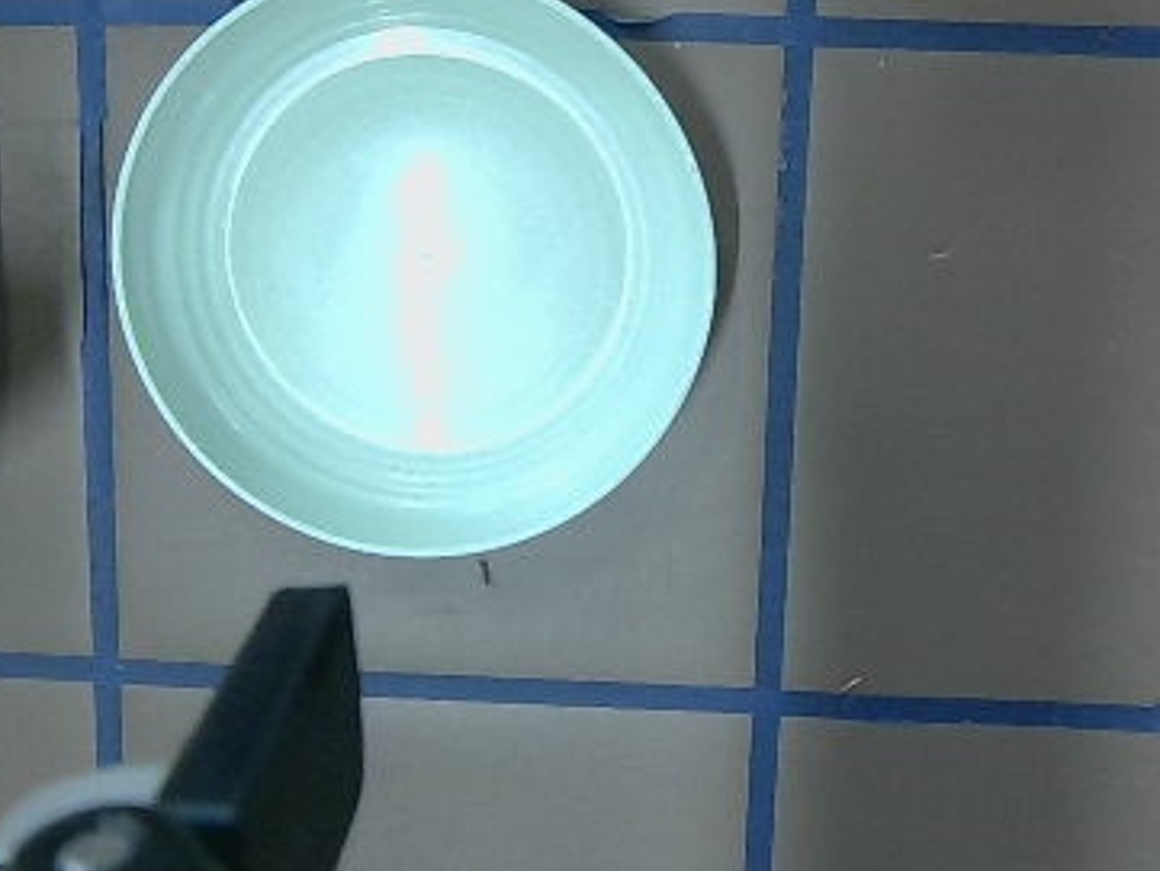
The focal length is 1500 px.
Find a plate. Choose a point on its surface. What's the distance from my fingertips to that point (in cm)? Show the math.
Where the fingertips would meet: pixel (806, 614), depth ≈ 15.9 cm
Plate: pixel (409, 255), depth ≈ 51.0 cm
Forward = object depth - fingertip depth = 51.0 - 15.9 = 35.1 cm
Right of the fingertips ≈ -10.9 cm
Down from the fingertips ≈ -3.6 cm
Distance = √(forward² + right² + down²) = √(35.1² + (-10.9)² + (-3.6)²) = 36.9 cm
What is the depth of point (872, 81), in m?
0.501
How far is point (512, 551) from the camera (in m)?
0.532
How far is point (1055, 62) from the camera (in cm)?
49.8
